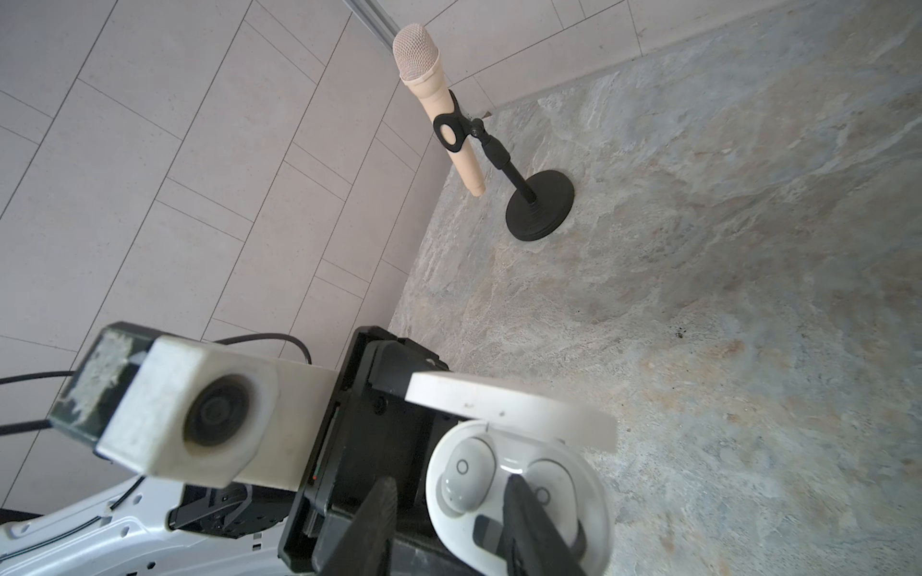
**Question:** Estimate the distance that separates the white earbud @ column 468, row 473 and the microphone @ column 418, row 56.
**Answer:** 381mm

**Question:** The white earbud @ column 468, row 473 width?
**Answer:** 14mm

**Question:** depth check: the white earbud @ column 468, row 473 vs the microphone @ column 418, row 56, which is farther
**Answer:** the microphone

